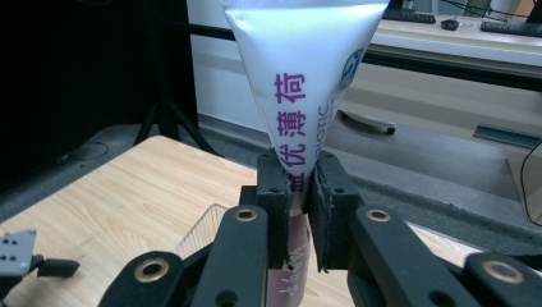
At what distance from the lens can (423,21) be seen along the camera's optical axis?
1252 millimetres

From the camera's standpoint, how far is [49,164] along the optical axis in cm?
142.6

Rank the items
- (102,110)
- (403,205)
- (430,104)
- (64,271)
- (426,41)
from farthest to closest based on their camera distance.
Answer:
(102,110), (403,205), (430,104), (426,41), (64,271)

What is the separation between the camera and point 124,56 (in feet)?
4.96

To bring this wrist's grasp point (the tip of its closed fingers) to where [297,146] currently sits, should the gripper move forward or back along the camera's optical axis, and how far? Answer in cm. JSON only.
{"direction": "back", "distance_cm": 3.1}

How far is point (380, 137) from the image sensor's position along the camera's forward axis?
1819 mm

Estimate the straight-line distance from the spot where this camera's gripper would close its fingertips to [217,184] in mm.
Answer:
440

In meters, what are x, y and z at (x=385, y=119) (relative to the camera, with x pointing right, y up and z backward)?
(0.558, 0.163, -1.346)

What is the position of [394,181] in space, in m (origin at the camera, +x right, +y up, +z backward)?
(0.655, -0.147, -1.465)

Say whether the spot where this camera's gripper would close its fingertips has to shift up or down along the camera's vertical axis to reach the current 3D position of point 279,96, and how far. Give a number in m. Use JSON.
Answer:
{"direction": "up", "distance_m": 0.021}

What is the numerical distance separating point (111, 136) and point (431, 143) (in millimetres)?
2045

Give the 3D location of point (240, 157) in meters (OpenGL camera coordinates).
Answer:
(-0.174, -0.028, -1.641)

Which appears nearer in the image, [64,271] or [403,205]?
[64,271]

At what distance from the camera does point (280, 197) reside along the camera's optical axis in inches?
2.98

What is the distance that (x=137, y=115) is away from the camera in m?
1.74

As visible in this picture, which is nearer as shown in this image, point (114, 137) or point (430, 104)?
point (430, 104)

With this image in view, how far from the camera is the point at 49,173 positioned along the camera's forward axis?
4.800 ft

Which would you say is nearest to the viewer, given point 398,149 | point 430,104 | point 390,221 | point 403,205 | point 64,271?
point 390,221

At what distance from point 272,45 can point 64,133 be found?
5.639 ft

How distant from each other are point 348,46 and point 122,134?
77.87 inches

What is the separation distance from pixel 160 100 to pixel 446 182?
1.58 metres

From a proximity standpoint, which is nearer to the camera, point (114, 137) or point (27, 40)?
point (27, 40)

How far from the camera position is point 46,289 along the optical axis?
1.177ft

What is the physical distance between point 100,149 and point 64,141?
232 millimetres

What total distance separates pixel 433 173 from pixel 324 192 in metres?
1.70

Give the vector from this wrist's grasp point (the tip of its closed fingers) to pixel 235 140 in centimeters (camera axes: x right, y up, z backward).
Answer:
(-23.1, 9.1, -167.8)

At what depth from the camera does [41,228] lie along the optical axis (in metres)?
0.44
